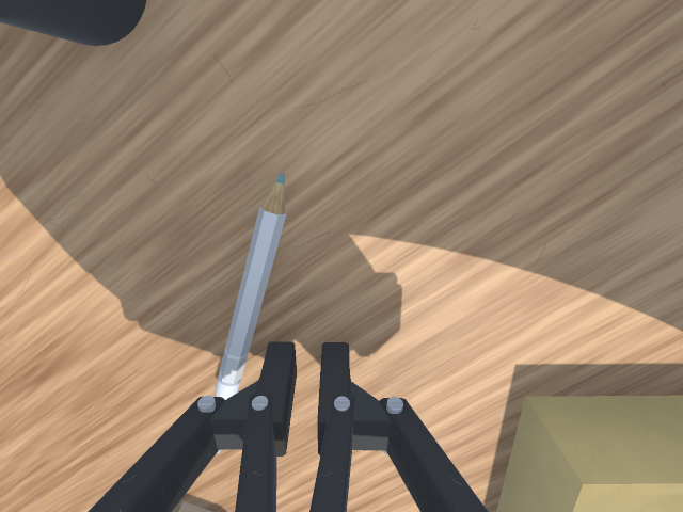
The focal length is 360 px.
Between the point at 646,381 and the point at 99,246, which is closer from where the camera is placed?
the point at 99,246

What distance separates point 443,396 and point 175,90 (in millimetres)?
139

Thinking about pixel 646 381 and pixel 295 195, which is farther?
pixel 646 381

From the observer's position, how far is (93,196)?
0.110 m

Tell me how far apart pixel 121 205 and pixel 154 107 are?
0.032m

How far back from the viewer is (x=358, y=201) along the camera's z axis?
111 mm

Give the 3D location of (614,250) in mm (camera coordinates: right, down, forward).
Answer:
(90, -2, 118)

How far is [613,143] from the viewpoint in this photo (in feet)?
0.345

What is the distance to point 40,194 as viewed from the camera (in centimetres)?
10.9

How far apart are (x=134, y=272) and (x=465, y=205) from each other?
110 millimetres

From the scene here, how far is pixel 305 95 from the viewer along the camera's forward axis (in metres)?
0.099

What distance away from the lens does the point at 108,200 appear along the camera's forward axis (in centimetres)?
11.0

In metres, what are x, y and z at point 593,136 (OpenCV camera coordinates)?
(0.074, -0.035, 0.104)

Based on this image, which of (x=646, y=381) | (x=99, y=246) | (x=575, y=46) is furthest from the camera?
(x=646, y=381)

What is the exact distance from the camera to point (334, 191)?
110 mm

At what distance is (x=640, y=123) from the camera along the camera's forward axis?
10.3 cm
